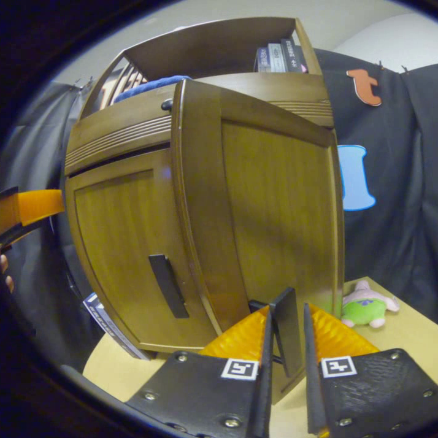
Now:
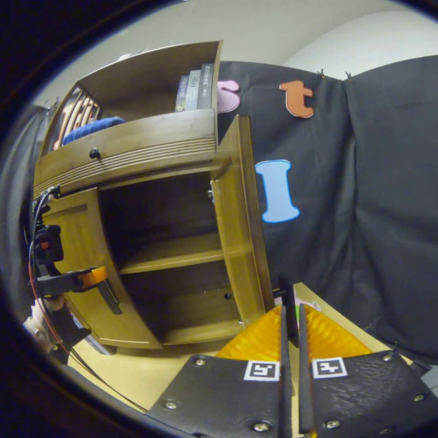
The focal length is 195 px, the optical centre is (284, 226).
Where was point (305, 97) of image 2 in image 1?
[372, 86]
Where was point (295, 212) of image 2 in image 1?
[371, 201]
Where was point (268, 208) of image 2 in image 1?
[346, 194]
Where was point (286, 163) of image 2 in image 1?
[361, 149]
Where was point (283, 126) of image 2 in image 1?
[356, 112]
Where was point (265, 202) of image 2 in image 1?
[343, 187]
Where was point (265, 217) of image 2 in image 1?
[344, 204]
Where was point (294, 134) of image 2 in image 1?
[367, 120]
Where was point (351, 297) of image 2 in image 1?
[410, 293]
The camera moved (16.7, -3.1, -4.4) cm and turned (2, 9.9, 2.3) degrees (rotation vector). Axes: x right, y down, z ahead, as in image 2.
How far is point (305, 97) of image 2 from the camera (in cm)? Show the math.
Same point in image 1: (372, 86)
Lens distortion: too large to triangulate
Depth by eye ≈ 76.8 cm
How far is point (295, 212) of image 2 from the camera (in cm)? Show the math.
Same point in image 1: (371, 201)
Lens distortion: too large to triangulate
Depth by eye ≈ 82.7 cm
